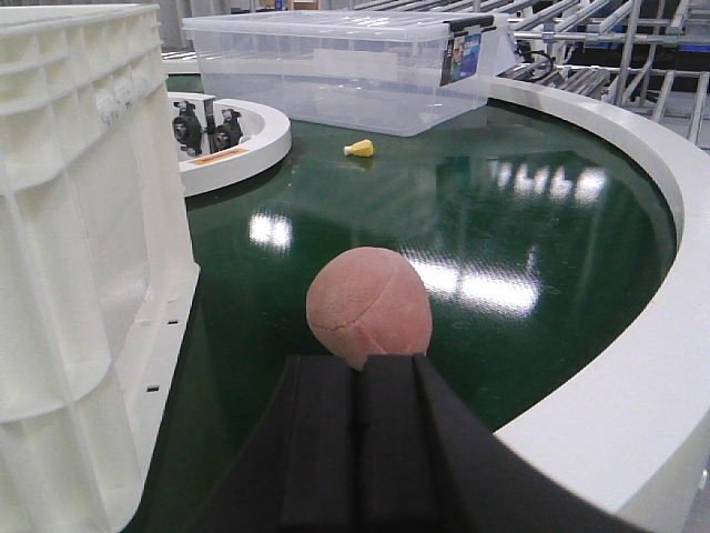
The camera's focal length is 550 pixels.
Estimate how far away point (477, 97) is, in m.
1.06
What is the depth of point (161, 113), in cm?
40.4
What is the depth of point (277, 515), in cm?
7.0
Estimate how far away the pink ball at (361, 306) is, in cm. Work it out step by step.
Real size: about 7.7 cm
Edges: (308, 320), (427, 291)
Size in the image = sqrt((427 - 308)^2 + (320 - 291)^2) = 122 px
Distance = focal length * real size / size in the image = 550 * 7.7 / 122 = 34.7 cm
